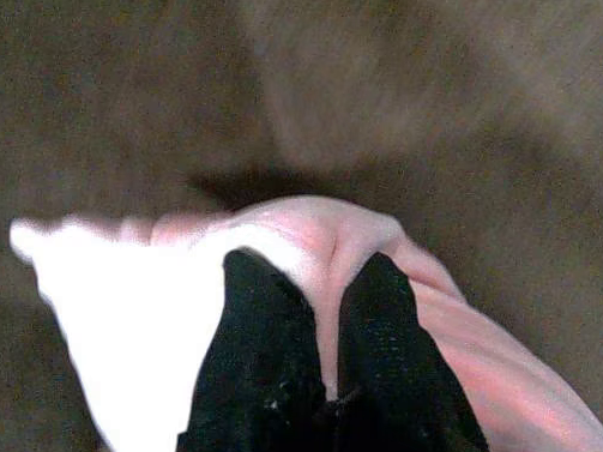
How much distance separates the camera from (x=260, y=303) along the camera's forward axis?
0.074 metres

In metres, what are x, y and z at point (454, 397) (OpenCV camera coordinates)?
(0.020, 0.022, 0.064)

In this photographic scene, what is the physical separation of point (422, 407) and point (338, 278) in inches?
0.97

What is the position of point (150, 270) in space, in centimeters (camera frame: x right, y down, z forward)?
(-5.3, 1.6, 16.7)

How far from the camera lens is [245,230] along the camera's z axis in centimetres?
9.5

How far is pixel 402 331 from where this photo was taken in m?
0.070

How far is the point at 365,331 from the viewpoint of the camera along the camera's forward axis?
0.069m

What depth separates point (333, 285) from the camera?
0.256ft

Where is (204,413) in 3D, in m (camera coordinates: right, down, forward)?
(-0.012, 0.023, 0.060)

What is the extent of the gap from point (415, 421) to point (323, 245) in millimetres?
34

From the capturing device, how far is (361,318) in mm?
71

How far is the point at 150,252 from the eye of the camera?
0.569ft

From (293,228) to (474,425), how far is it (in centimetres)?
4.2

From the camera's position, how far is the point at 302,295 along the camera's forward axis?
2.99 inches

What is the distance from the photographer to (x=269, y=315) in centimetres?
7.1
